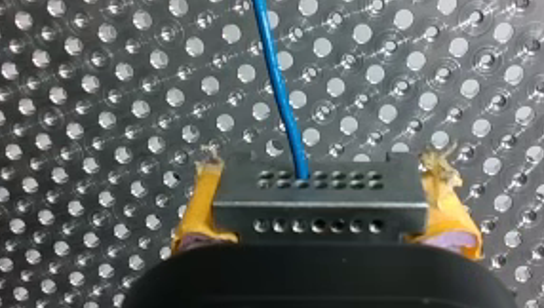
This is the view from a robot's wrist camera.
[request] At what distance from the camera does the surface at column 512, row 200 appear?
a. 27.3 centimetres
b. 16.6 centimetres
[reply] a. 27.3 centimetres
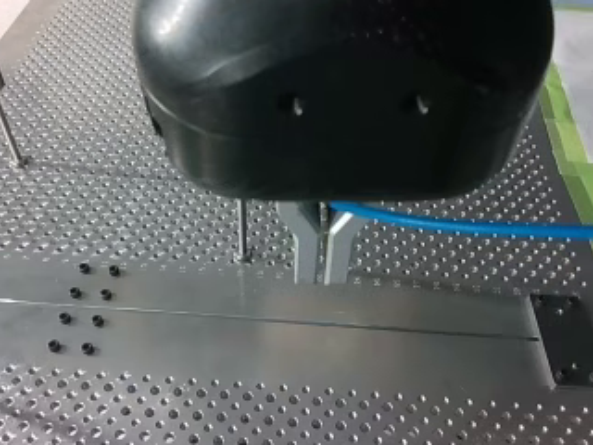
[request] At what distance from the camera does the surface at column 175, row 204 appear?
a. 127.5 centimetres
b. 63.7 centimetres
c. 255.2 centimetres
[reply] b. 63.7 centimetres
